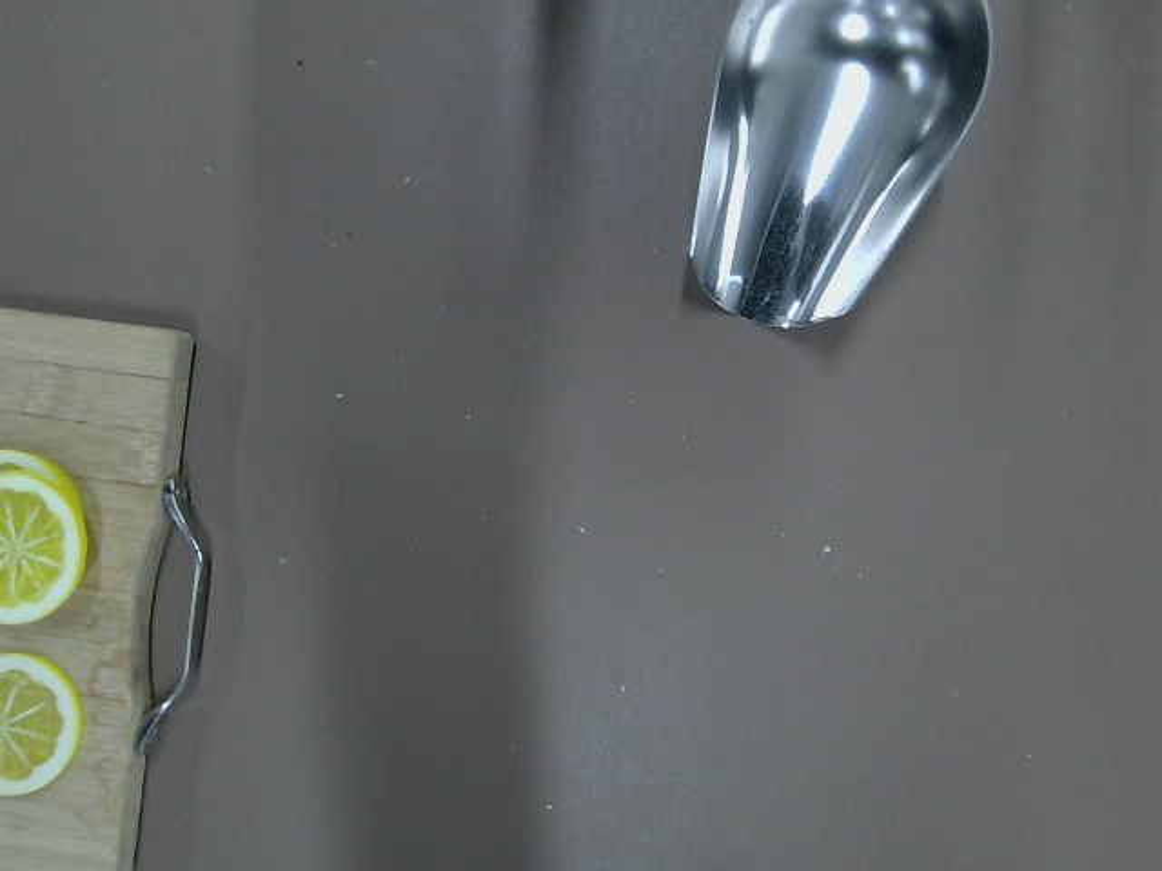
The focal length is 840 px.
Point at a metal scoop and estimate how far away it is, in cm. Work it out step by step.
Location: (834, 162)
Edge pixels: (707, 133), (941, 175)
Apparent size = √((941 − 707)² + (175 − 133)²) = 238 px
Physical size ≈ 9.2 cm
Distance from the camera = focal length × physical size / apparent size = 840 × 9.2 / 238 = 32.5 cm
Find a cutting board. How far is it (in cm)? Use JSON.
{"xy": [91, 401], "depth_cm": 34.5}
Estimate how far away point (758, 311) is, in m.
0.343
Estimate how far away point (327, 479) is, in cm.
36.0
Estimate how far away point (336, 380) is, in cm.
36.0
